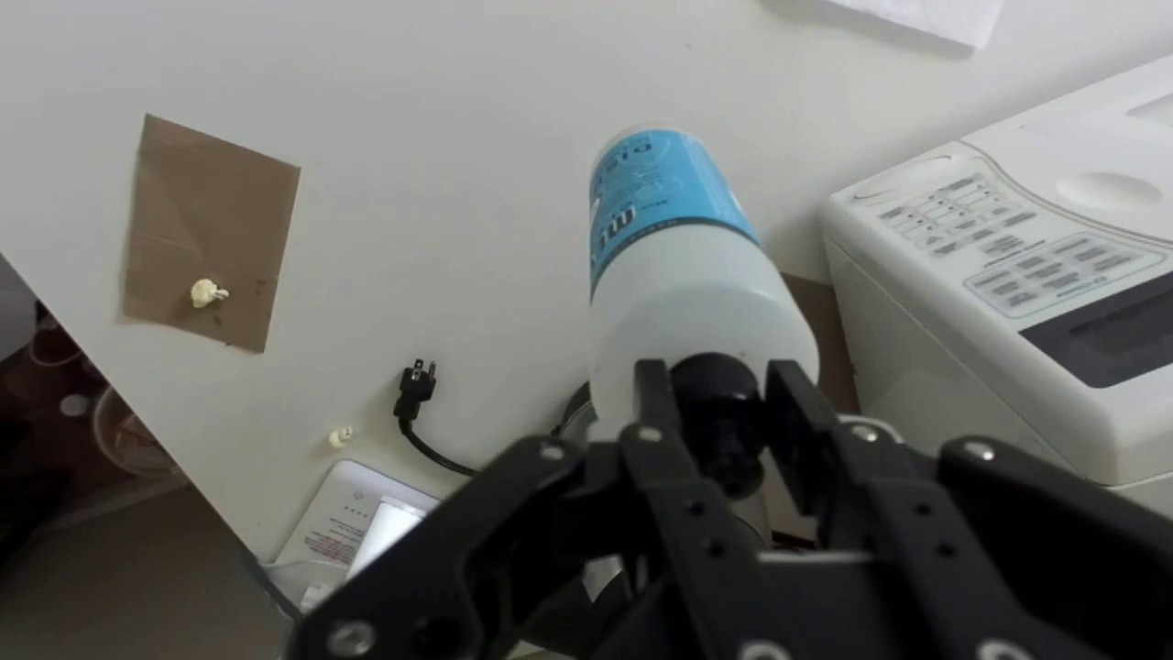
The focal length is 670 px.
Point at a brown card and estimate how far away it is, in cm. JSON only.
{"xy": [213, 189], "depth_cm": 48.3}
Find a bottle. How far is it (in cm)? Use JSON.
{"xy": [690, 294], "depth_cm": 17.0}
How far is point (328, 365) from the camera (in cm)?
55.0
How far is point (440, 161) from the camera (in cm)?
47.8
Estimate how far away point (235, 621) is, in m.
1.072
